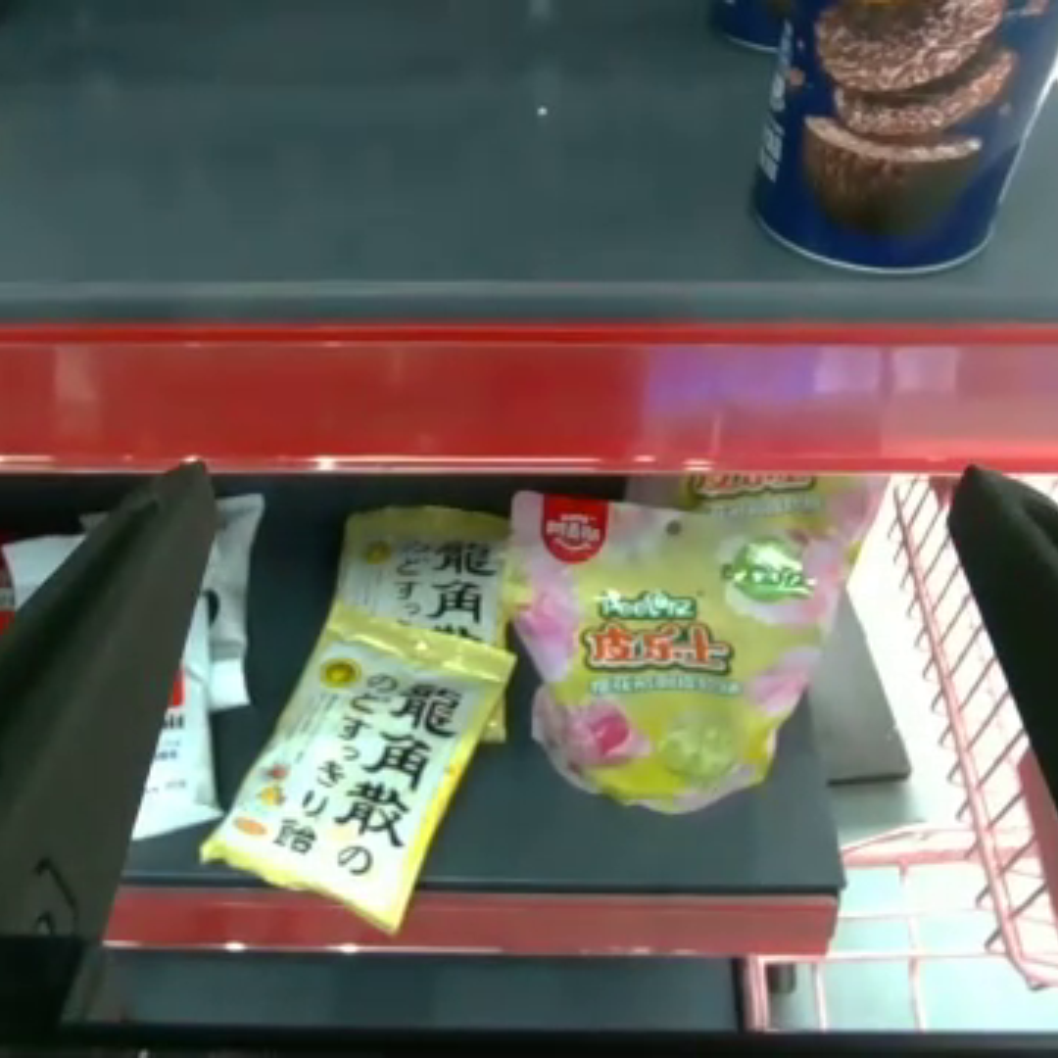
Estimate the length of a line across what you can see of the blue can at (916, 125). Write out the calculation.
Real size ≈ 6.0 cm
Opposite edges: (770, 97), (1024, 146)
Size in pixels = √((1024 − 770)² + (146 − 97)²) = 259 px
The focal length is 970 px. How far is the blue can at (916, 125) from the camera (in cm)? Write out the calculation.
Depth = focal length × real size ÷ size in pixels = 970 × 6.0 ÷ 259 = 22.5 cm
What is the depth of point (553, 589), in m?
0.52
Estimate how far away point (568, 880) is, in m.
0.57
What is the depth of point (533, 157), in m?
0.29
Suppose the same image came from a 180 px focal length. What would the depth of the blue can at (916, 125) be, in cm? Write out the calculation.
Depth = focal length × real size ÷ size in pixels = 180 × 6.0 ÷ 259 = 4.2 cm
